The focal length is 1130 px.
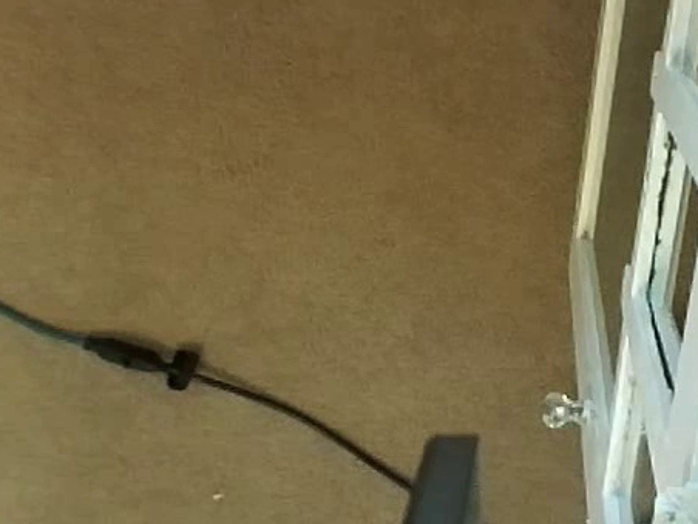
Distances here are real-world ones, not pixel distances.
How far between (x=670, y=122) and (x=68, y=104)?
0.979 meters

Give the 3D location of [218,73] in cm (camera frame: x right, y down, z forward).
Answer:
(-14.2, -21.5, 137.5)

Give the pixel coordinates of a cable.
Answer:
[16,316]

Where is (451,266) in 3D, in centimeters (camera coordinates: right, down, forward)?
(12.7, 0.6, 140.2)

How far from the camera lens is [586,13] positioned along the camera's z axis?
128.0 centimetres

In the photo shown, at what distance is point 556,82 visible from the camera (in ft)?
4.302

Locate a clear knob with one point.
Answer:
[562,410]

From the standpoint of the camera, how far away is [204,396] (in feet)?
4.943

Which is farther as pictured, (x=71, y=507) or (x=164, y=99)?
(x=71, y=507)

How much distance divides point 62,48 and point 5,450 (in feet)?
1.738

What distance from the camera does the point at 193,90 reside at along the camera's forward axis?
138.6 centimetres

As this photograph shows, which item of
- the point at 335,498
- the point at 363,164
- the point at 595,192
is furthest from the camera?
the point at 335,498

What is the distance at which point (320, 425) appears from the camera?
4.900 ft

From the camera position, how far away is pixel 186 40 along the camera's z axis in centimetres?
137.0

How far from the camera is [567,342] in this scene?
1.408 m

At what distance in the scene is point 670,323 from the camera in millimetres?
591

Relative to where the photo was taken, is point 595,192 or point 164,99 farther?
point 164,99

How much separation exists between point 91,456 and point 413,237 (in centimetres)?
52.0

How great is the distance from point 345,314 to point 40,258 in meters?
0.368
